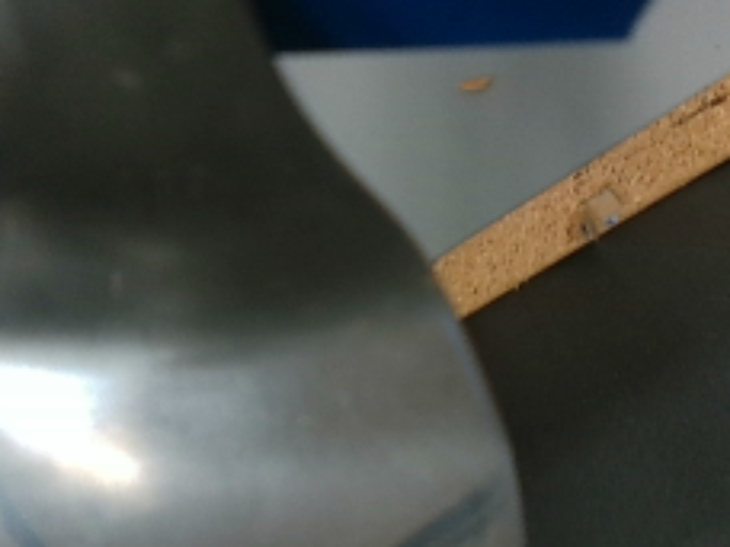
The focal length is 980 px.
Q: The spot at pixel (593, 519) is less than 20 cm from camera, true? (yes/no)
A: no
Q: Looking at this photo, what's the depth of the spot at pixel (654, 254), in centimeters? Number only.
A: 43.1
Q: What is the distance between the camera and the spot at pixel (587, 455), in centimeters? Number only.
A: 36.4
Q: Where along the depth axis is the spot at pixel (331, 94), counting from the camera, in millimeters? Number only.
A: 191
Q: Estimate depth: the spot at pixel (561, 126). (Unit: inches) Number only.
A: 7.8
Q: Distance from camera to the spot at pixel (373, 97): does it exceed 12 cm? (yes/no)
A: yes
